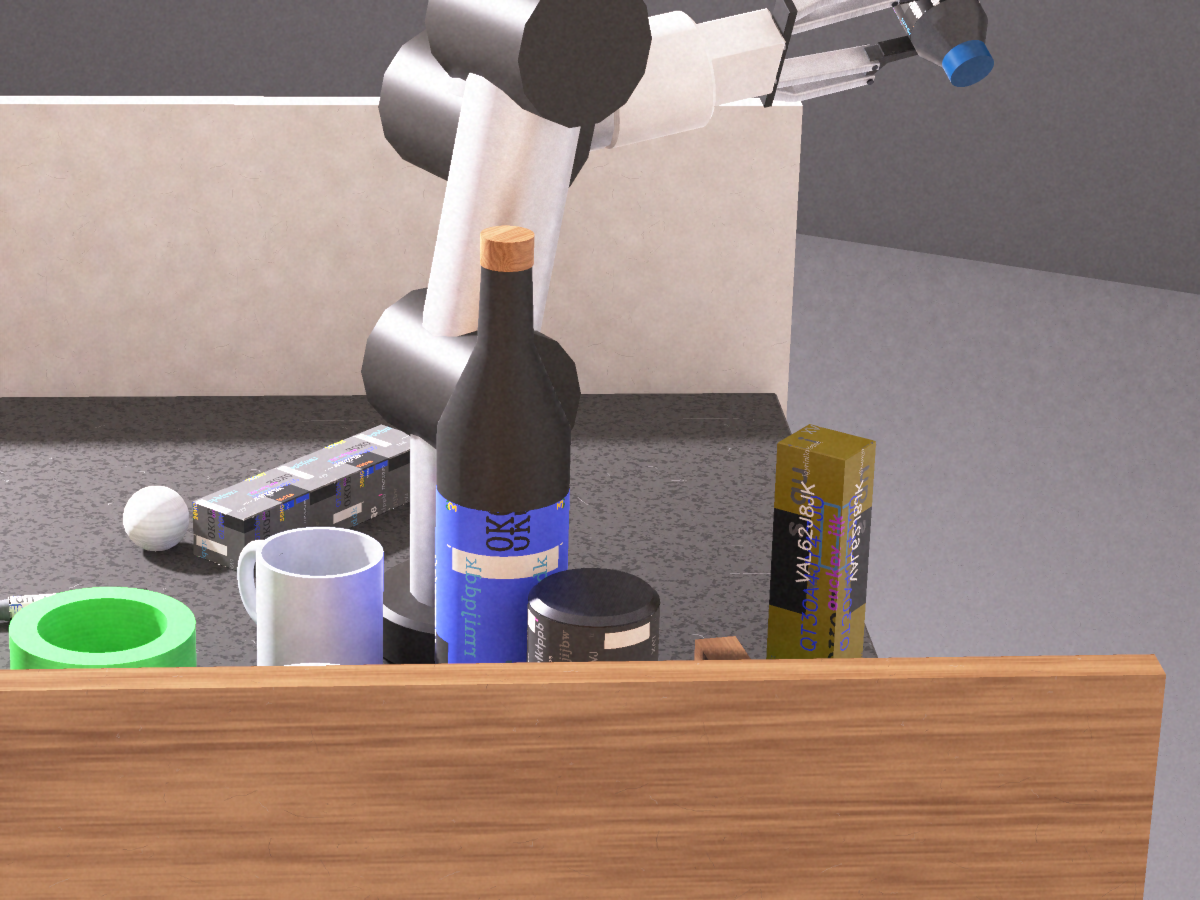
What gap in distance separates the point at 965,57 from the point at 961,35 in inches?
0.61

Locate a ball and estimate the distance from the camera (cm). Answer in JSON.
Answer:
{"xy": [156, 518], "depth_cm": 207.3}

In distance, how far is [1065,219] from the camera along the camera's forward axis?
15.708ft

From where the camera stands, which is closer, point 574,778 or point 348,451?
point 574,778

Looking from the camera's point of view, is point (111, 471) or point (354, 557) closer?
point (354, 557)

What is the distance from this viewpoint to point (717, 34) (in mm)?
1973

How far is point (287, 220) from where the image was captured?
2330 millimetres

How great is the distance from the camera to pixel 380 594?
189.8cm

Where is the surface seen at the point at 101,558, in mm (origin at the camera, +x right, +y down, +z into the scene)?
(-324, 71, 2085)

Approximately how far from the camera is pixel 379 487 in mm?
2155

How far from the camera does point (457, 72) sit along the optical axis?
6.171ft

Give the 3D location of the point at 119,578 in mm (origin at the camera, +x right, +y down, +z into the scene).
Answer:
(-309, 83, 2056)

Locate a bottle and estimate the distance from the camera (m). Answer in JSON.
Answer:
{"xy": [499, 470], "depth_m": 1.781}

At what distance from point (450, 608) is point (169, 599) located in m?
0.193

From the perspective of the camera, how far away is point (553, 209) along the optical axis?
1.872 metres

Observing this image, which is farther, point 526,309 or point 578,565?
point 578,565

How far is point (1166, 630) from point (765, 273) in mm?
1409

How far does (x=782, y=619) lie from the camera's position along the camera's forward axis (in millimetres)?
1872

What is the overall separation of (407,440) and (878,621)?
153.9 cm
